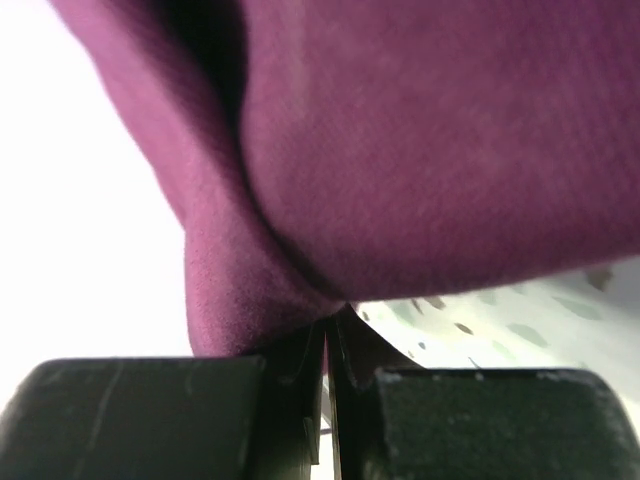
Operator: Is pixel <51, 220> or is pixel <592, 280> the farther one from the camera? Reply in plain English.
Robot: That would be pixel <51, 220>.
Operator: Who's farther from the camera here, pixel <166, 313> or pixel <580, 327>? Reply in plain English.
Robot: Pixel <166, 313>, by depth.
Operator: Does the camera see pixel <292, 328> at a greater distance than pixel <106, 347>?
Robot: nope
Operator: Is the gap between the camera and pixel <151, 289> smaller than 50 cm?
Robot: nope
